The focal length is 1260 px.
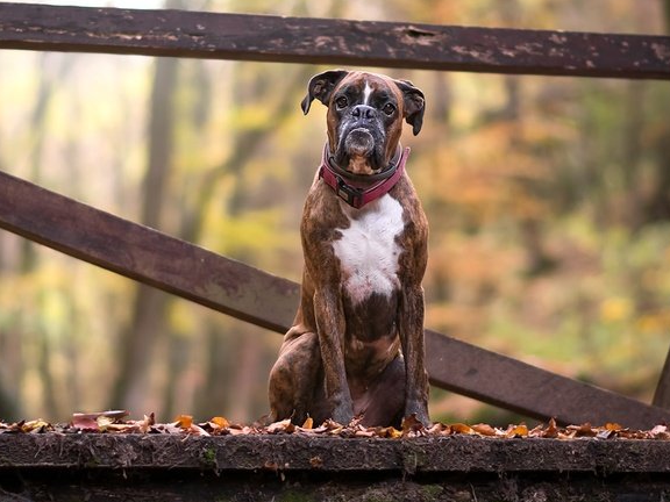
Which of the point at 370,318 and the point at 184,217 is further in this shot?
the point at 184,217

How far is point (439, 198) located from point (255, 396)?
980cm

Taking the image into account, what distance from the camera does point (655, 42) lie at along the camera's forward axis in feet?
20.3

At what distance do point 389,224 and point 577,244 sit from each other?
53.5 feet

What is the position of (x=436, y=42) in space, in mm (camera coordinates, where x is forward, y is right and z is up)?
(6046, 486, 999)

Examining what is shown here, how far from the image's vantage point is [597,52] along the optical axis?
6197 mm

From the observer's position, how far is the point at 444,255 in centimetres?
1918

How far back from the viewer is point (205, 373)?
2662 cm

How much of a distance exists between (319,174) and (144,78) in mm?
28257

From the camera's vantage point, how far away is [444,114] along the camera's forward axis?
64.2 ft

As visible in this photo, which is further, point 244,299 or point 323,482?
point 244,299

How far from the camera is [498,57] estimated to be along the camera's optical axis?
606 cm

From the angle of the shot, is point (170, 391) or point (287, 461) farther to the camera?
point (170, 391)

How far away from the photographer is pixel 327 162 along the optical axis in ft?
17.2

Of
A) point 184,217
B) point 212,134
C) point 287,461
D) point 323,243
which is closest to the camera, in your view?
point 287,461

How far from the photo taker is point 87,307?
116ft

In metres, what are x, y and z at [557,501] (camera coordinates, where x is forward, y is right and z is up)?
(4.58, 0.81, -0.91)

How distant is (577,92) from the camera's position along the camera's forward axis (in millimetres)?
20430

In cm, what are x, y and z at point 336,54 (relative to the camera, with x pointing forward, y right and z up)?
(604, 1, 95)

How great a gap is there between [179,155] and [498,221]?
19.0 feet

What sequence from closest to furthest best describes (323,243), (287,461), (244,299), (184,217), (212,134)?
(287,461) → (323,243) → (244,299) → (184,217) → (212,134)

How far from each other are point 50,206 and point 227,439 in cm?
218

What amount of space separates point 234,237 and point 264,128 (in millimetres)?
2225
